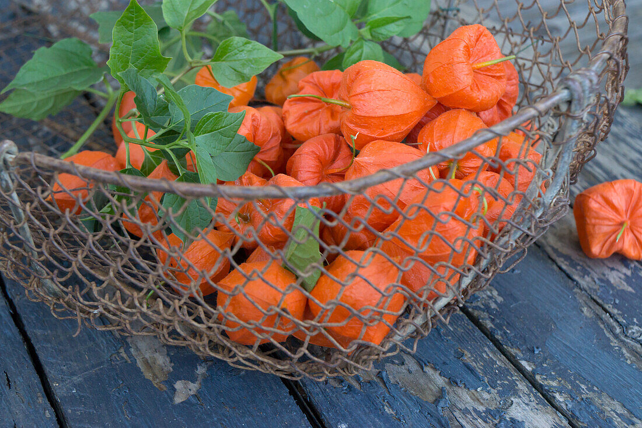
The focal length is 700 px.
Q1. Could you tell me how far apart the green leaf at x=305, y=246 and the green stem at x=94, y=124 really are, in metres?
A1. 0.221m

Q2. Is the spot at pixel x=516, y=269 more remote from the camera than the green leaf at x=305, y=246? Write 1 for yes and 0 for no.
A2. 1

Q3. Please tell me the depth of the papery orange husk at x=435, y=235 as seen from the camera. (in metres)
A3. 0.310m

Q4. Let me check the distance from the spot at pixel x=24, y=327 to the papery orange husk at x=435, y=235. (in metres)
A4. 0.227m

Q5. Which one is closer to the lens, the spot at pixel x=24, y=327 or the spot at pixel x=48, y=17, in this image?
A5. the spot at pixel x=24, y=327

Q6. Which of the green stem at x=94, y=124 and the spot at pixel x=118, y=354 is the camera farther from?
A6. the green stem at x=94, y=124

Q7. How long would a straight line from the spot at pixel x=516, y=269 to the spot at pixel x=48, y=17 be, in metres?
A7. 0.431m

